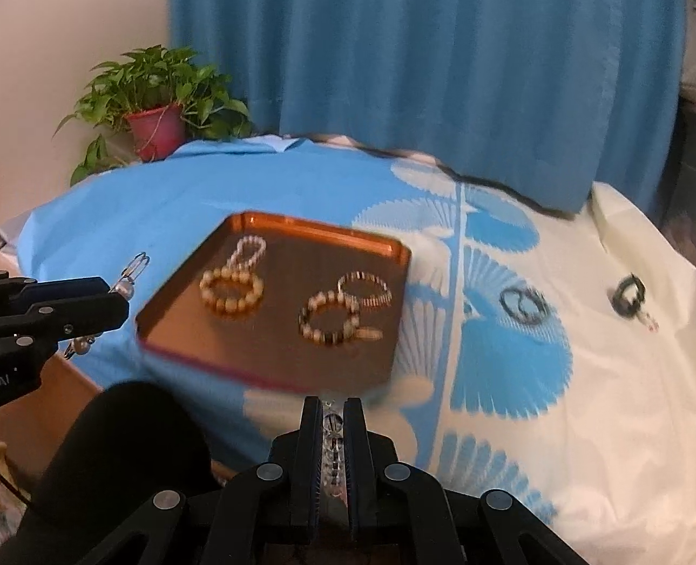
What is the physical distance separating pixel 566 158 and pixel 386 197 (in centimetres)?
38.9

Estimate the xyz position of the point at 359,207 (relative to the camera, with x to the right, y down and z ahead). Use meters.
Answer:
(0.019, -0.120, 0.521)

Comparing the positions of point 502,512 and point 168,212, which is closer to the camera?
point 502,512

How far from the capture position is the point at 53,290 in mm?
102

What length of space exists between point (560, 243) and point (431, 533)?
630 millimetres

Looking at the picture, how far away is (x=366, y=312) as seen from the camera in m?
0.336

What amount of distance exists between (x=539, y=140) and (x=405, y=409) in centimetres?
61.0

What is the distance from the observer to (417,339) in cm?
31.3

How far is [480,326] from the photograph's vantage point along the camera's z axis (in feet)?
1.103

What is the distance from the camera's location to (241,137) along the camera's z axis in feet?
2.469

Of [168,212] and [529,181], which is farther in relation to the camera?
[529,181]

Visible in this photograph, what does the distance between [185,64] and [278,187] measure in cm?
38.5

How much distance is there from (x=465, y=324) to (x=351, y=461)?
0.285m

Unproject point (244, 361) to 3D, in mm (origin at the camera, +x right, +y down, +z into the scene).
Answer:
(-91, 68, 275)

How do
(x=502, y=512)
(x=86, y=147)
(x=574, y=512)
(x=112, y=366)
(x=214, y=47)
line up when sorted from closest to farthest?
(x=502, y=512)
(x=574, y=512)
(x=112, y=366)
(x=86, y=147)
(x=214, y=47)

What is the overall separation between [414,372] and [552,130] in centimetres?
57.7

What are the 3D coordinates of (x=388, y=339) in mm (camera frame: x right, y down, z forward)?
(38, 53, 309)

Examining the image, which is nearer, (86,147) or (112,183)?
(112,183)

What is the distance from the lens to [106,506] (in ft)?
0.517

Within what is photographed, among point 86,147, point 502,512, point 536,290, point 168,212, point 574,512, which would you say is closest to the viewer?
point 502,512

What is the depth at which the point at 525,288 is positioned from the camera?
1.321 ft

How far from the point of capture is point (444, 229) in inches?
19.52

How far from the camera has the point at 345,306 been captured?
338 millimetres
